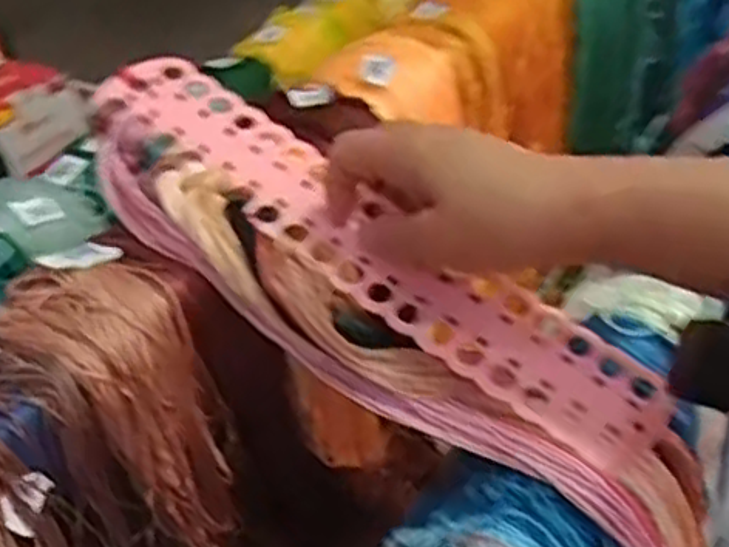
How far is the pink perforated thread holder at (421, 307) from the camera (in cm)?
39.4
